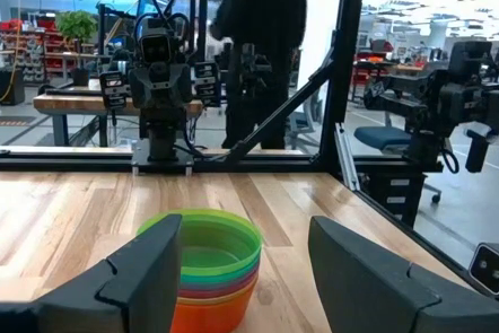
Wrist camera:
Tool frame: the green bowl located at (220, 238)'s up/down offset from the tool axis?
Answer:
down 13.3 centimeters
Tool frame: the orange bowl located at (202, 323)'s up/down offset from the tool axis?
Answer:
down 17.7 centimeters
What is the projected distance from the fingertips to the green bowl located at (220, 238) along the approach direction?
Answer:
22.3 centimeters
Sideways distance, fingertips to the orange bowl located at (202, 323)?
Answer:
left 2.5 centimeters
How far must I translate sideways so my jaws align with the green bowl located at (220, 238)?
Answer:
left 1.0 centimeters
Would moving the gripper 7 centimeters in its pointing direction leave it still before the orange bowl located at (202, 323)?
Answer:
yes
